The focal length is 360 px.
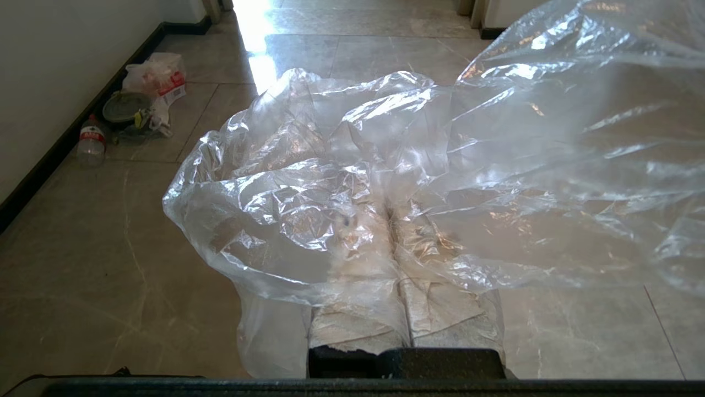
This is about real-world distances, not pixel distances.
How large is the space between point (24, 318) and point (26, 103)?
588mm

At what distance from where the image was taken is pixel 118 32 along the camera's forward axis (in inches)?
50.60

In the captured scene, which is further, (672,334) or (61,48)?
(61,48)

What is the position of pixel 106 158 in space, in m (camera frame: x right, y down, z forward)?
(-0.749, -0.124, 1.074)

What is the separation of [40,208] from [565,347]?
132.2 cm

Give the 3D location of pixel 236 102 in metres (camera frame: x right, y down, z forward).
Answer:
(-0.404, -0.336, 1.231)

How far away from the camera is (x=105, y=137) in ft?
3.62

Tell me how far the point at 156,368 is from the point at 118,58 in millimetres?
1140

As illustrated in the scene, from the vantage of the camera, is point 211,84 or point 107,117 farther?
point 211,84

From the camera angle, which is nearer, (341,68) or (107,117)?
(107,117)

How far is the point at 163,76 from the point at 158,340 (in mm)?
878

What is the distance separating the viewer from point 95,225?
0.92 m

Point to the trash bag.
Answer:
[484, 165]

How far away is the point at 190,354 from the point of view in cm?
70.9

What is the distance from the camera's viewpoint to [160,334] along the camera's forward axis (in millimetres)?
737

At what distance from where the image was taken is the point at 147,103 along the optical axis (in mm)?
1114

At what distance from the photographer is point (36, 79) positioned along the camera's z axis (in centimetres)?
99.4

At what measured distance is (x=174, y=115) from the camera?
1.20 meters
